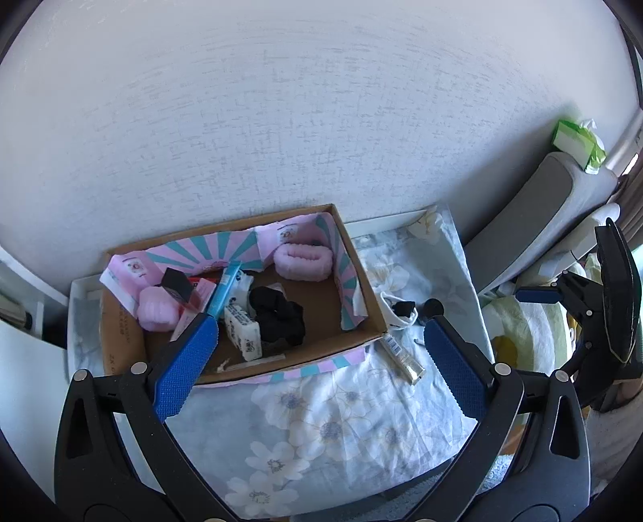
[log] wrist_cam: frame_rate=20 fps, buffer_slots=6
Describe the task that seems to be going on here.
Small items seem to be being packed into or taken out of a cardboard box on a table.
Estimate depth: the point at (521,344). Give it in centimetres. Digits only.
42.2
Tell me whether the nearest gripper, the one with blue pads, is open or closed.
The gripper is open, with its two blue pads held wide apart.
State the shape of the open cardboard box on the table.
The cardboard box is rectangular.
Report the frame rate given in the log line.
20 fps
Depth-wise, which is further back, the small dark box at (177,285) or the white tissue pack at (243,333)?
white tissue pack
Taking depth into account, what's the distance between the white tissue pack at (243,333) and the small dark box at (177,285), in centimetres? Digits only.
8.8
